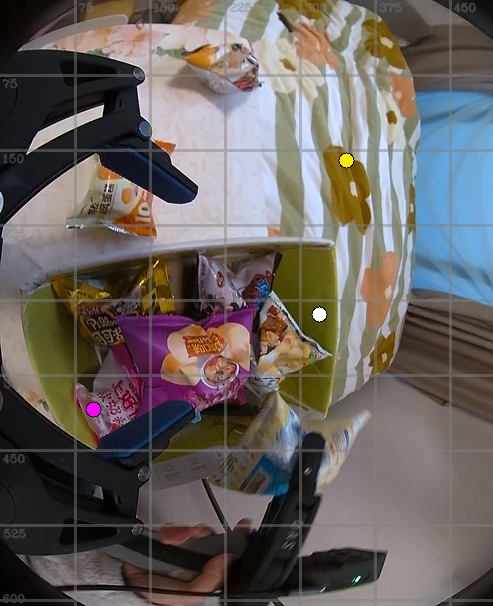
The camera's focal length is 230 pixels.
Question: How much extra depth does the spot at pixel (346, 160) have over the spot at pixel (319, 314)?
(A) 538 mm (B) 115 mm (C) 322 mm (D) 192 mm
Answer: C

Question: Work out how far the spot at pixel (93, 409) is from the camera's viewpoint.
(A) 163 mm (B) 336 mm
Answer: A

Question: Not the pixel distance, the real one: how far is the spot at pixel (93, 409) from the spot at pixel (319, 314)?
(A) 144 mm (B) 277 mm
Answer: B

